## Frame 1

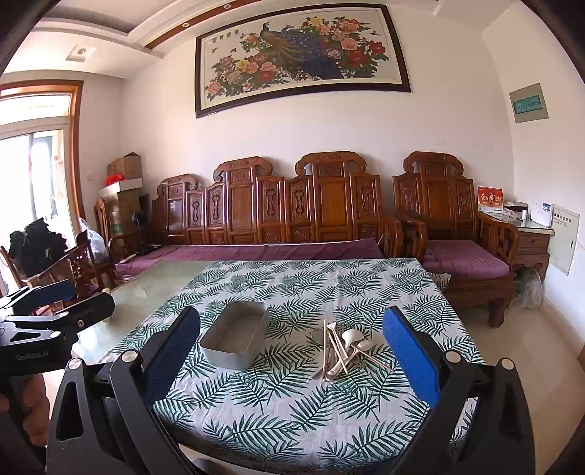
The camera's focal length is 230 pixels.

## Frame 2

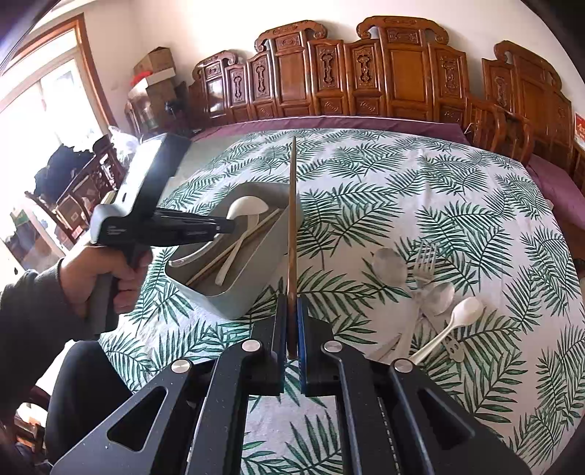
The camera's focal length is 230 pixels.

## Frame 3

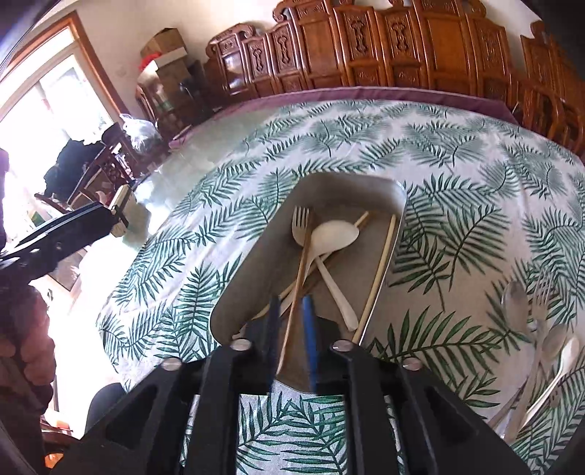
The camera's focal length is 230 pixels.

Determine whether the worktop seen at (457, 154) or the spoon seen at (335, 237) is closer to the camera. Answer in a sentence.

Between the worktop seen at (457, 154) and the spoon seen at (335, 237), the lens is nearest to the spoon.

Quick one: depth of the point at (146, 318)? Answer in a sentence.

The camera sees the point at (146, 318) at a depth of 26.9 cm.

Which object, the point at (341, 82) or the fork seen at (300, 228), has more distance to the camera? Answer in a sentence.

Comparing how far the point at (341, 82) and the fork seen at (300, 228) are from the camera, the farther is the point at (341, 82).

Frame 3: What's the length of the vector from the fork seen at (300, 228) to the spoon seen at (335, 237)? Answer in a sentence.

A straight line from the fork seen at (300, 228) to the spoon seen at (335, 237) would be 4.4 cm long.

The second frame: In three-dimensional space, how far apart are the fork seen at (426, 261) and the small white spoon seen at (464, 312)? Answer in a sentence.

The fork seen at (426, 261) and the small white spoon seen at (464, 312) sit about 9.1 cm from each other.

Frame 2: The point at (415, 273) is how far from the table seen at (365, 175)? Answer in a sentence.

A string stretched from the table seen at (365, 175) to the point at (415, 273) would measure 24.0 cm.

